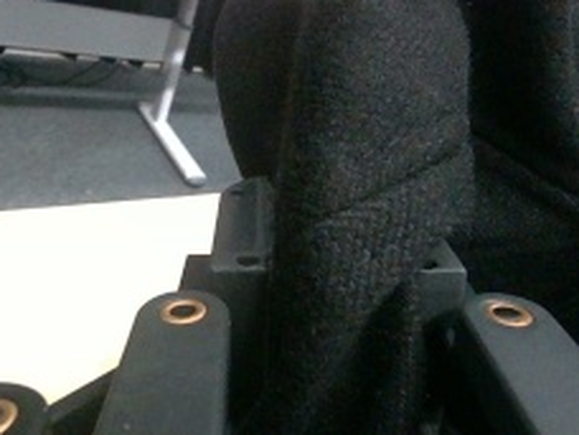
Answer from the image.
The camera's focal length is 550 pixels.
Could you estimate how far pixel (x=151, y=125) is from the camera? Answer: 189.6 cm
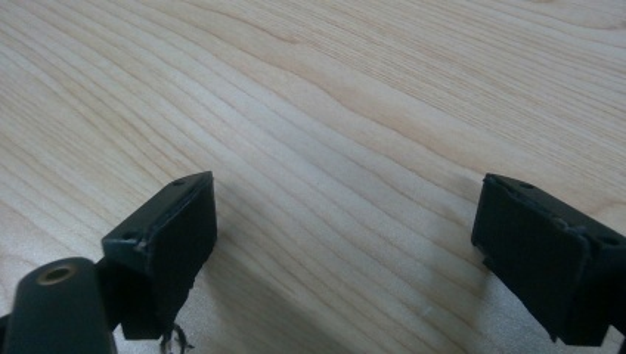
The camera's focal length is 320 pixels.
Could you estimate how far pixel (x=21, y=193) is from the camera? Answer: 11.4 cm
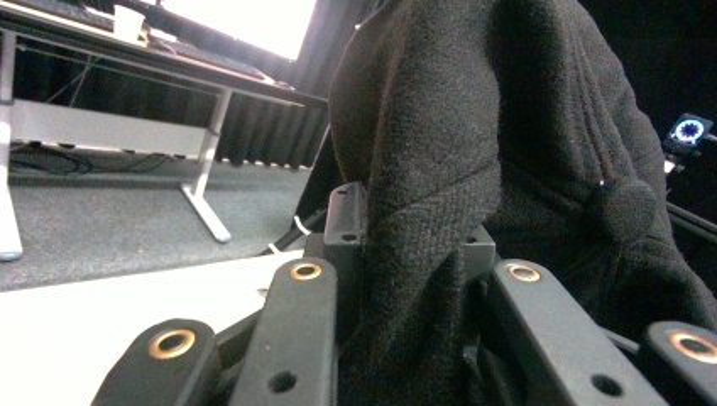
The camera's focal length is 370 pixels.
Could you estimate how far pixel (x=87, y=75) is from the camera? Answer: 152.7 cm
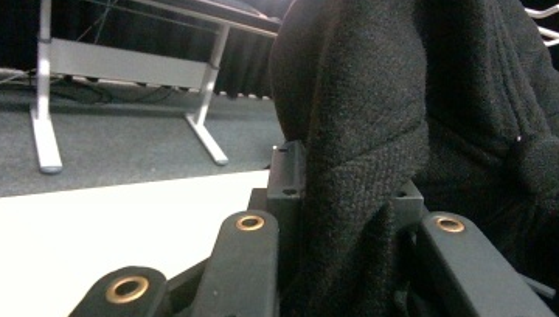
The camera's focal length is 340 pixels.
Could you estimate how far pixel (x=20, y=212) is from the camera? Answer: 42.9 cm
